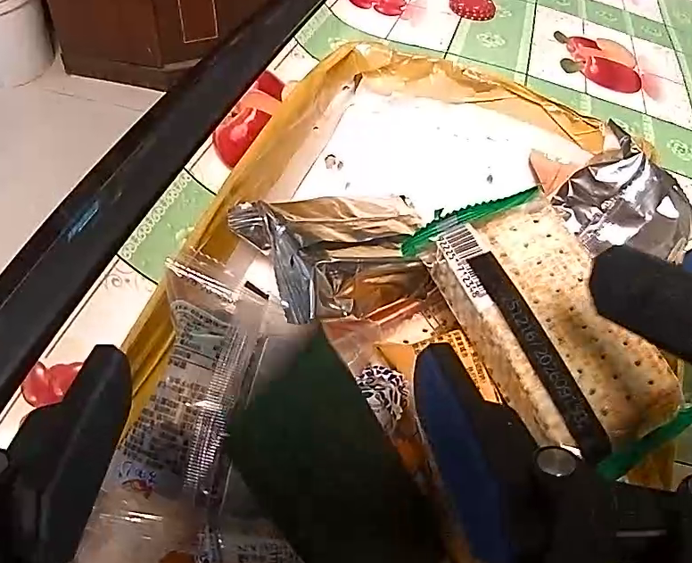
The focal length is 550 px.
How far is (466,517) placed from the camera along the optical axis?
0.287ft

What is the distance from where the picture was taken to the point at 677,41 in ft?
1.40

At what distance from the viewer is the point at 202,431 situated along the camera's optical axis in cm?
14.2

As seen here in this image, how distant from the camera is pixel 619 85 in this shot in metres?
0.37

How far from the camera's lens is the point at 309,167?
0.913 feet

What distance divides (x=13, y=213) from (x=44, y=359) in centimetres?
127.3

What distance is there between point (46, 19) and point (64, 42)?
15.2cm

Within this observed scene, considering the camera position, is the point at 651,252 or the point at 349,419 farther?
the point at 651,252

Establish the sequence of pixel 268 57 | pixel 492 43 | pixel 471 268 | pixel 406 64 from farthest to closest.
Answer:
1. pixel 492 43
2. pixel 268 57
3. pixel 406 64
4. pixel 471 268

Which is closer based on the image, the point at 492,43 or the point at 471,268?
the point at 471,268

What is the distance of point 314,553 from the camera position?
12.8 centimetres

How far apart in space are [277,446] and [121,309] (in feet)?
0.39

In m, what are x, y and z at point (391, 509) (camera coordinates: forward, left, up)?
(0.139, -0.013, -0.061)

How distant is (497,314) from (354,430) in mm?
57

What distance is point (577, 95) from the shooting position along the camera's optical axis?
1.151ft

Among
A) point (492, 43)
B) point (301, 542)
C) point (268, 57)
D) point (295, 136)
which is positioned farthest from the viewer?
point (492, 43)

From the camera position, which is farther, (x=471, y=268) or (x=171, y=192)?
(x=171, y=192)

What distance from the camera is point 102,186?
0.27 m

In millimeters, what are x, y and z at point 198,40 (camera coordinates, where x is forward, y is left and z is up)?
(1445, 420, 695)

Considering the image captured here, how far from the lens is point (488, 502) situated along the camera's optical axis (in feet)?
0.27

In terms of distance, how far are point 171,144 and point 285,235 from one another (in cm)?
12.0

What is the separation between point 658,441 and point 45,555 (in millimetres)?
154

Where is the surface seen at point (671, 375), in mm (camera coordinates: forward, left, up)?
(148, -101, -32)
